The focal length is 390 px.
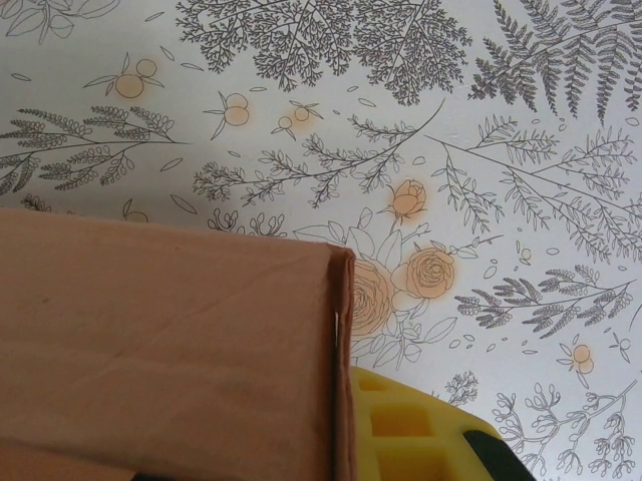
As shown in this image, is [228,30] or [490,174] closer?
[228,30]

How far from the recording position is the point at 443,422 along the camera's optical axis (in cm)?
6.6

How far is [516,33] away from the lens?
0.208 meters

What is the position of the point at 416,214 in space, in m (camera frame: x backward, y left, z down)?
(-0.199, -0.047, -0.013)

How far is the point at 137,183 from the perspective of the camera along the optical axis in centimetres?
17.4

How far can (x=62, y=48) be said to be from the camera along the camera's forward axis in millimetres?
167

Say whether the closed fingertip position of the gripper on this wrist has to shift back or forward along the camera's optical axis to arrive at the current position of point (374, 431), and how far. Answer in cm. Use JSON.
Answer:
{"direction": "back", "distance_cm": 2.2}

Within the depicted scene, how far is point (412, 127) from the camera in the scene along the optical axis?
0.649ft

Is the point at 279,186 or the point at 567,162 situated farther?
the point at 567,162

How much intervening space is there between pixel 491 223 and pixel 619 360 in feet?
0.377

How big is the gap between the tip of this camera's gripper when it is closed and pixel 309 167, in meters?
0.119

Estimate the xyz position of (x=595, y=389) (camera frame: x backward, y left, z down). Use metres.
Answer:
(-0.222, -0.155, 0.085)

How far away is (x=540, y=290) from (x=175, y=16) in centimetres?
23.0

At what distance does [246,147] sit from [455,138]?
10.7 cm

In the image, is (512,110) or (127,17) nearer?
(127,17)

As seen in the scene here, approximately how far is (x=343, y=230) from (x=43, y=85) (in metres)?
0.146

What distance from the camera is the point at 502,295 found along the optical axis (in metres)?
0.209

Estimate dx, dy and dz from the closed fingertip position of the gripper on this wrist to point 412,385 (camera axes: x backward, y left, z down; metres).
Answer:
(-0.108, -0.045, 0.039)

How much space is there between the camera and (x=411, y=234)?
0.199 meters

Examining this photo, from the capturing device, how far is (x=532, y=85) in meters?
0.210

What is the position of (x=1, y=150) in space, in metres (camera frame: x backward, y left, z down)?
(-0.164, 0.137, -0.038)

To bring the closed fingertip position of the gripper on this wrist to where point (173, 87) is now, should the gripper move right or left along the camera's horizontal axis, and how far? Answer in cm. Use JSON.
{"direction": "left", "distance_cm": 7.0}

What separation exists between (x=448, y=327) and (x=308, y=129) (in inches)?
4.86

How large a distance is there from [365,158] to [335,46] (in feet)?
0.185

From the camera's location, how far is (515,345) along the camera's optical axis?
0.694 ft
